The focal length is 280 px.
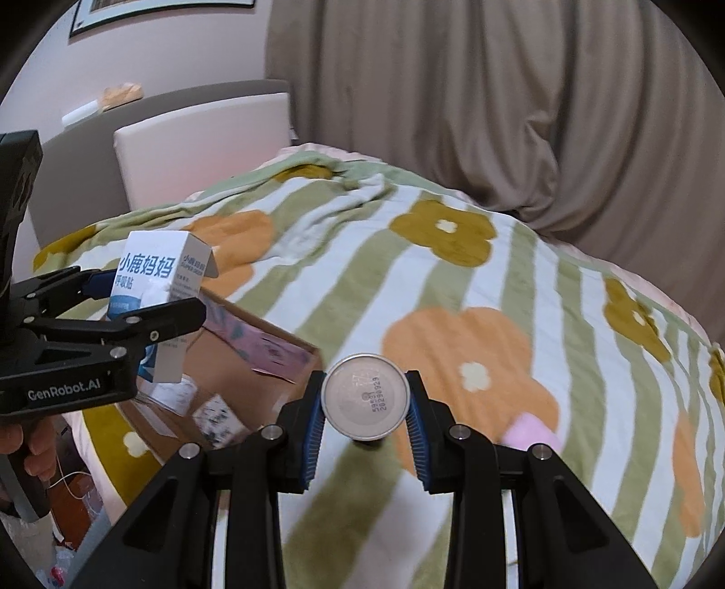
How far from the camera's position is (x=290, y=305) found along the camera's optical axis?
431 mm

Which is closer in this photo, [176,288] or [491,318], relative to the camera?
[176,288]

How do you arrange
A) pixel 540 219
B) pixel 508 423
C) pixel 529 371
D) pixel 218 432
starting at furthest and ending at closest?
pixel 540 219, pixel 529 371, pixel 508 423, pixel 218 432

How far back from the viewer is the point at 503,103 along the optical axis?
545mm

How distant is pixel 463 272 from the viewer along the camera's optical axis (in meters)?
0.51

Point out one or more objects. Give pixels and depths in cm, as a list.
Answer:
- cardboard box (281, 363): 29.5 cm
- small round beige container (365, 397): 10.3 cm

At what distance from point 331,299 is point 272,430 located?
0.38 meters

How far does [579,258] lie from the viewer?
24.89 inches

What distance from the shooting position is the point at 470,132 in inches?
26.70

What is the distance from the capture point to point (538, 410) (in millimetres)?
294

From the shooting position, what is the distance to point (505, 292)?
0.48 m

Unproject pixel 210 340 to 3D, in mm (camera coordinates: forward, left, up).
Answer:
(364, 224, -45)

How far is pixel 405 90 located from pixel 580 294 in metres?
0.81

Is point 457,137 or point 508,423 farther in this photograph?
point 457,137

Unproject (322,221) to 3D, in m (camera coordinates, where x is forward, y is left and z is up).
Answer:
(0.576, 0.086, 0.191)

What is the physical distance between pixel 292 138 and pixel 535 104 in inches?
35.21

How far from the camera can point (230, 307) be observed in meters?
0.28

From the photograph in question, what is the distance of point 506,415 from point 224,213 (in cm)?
65.7
